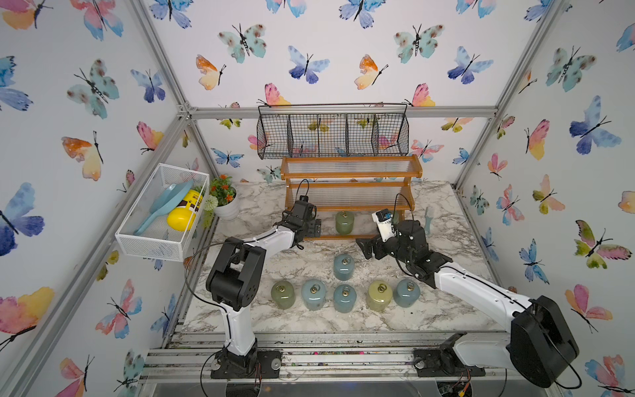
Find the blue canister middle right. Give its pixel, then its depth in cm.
(344, 264), 87.3 cm
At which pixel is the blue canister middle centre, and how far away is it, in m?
(407, 291), 0.822 m
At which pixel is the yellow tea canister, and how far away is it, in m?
(379, 292), 0.806 m
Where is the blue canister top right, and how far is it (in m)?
(345, 296), 0.803 m
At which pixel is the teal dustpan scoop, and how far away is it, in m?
(182, 188), 0.710 m
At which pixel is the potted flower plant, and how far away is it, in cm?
(223, 199), 103.1 cm
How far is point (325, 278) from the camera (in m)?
0.936
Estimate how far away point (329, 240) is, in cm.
104.6
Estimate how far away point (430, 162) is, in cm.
116.5
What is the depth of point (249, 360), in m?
0.656
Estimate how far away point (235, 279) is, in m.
0.519
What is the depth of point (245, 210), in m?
1.143
